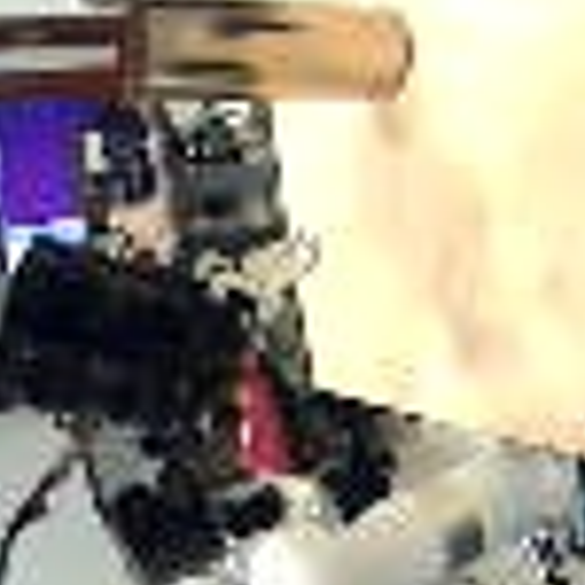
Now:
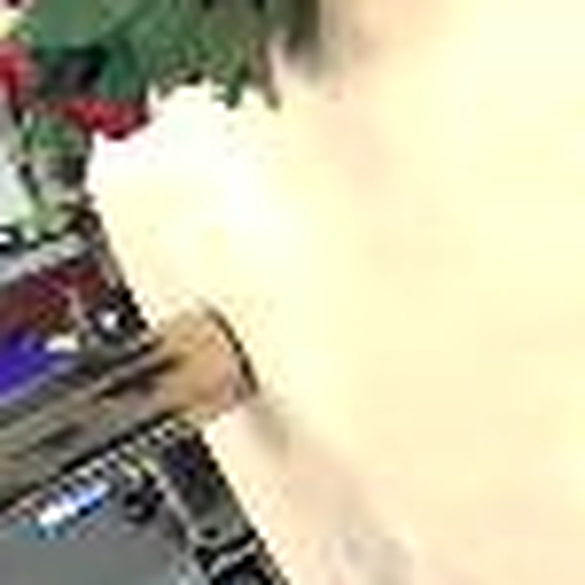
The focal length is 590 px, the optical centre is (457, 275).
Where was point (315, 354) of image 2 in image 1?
[512, 30]
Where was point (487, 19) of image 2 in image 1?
out of view
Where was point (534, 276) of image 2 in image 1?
out of view
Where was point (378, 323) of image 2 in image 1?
out of view
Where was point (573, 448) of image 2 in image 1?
out of view
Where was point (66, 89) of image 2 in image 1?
out of view
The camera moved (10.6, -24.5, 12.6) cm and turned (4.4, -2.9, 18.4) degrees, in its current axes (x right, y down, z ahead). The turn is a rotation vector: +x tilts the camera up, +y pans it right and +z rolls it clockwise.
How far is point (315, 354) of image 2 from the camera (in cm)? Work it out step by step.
Match in image 1: (512, 30)
Lens distortion: too large to triangulate
Depth ≈ 39.5 cm
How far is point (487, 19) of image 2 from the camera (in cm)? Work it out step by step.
Match in image 1: out of view, so can't triangulate
Depth ≈ 19.4 cm
